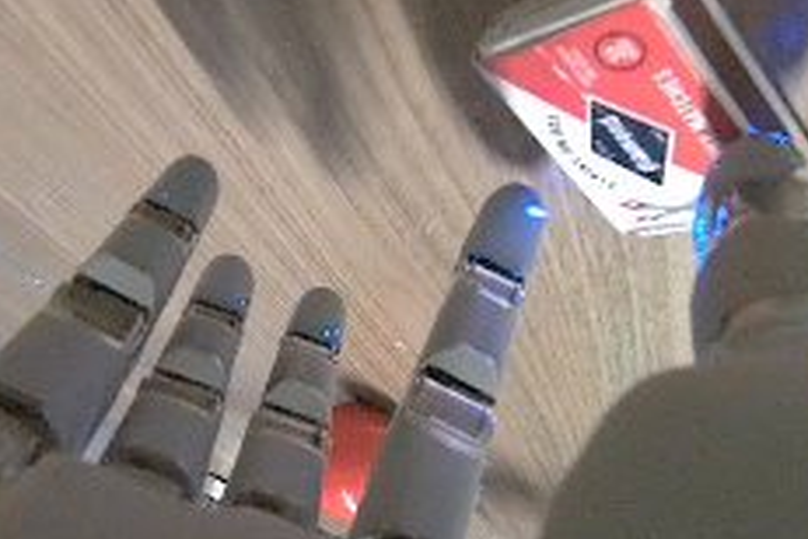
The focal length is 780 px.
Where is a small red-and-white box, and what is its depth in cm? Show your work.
Position in the image: (624, 68)
Edges: (550, 152), (736, 34)
Span in the image = √((736 − 550)² + (152 − 34)²) = 220 px
Physical span ≈ 3.7 cm
Distance from the camera = focal length × physical span / span in the image = 780 × 3.7 / 220 = 13.1 cm
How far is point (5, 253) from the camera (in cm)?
43.0
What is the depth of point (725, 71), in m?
0.125
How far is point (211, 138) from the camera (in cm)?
23.0
